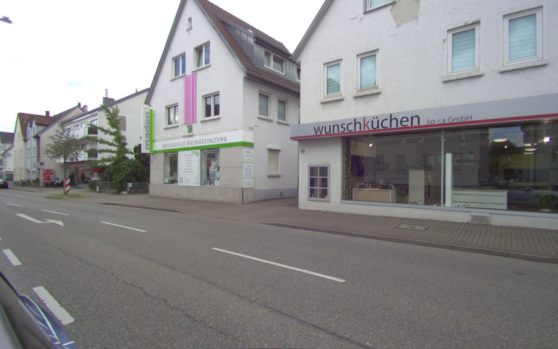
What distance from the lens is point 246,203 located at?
15.1 metres

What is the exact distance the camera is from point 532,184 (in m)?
14.4

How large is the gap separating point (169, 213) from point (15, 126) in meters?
56.8

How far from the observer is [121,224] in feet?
31.2

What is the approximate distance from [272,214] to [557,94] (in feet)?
30.0

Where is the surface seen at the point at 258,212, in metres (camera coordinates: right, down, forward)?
(-0.69, 1.60, 12.37)

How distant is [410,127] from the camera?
370 inches

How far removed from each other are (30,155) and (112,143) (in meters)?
21.2

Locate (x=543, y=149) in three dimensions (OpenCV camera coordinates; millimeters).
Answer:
(15688, -1386, 16899)

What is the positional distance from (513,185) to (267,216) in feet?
41.3

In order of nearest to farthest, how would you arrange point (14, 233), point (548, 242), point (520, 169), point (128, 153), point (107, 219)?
point (548, 242) < point (14, 233) < point (107, 219) < point (520, 169) < point (128, 153)

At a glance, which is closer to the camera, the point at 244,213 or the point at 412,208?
the point at 412,208

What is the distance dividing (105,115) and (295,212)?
32.2 meters

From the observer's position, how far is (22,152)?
160 ft

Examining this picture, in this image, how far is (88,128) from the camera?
3428cm

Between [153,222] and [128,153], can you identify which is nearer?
[153,222]

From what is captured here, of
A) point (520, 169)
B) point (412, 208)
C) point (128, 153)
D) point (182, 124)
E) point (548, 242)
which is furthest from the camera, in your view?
point (128, 153)

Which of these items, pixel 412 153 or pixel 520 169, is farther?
pixel 520 169

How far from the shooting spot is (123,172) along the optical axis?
24270 mm

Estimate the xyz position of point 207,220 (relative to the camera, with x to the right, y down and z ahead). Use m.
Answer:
(-2.53, 1.71, 10.93)

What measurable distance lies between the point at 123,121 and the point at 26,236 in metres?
32.9

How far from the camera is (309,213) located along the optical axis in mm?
11540

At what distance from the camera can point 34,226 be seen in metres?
8.74
